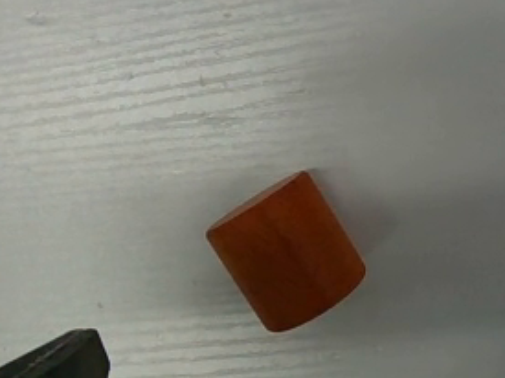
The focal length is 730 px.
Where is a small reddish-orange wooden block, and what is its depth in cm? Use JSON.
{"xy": [281, 244], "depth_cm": 16.6}
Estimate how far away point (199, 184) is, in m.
0.190
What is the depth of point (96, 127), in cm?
18.8
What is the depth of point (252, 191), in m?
0.190
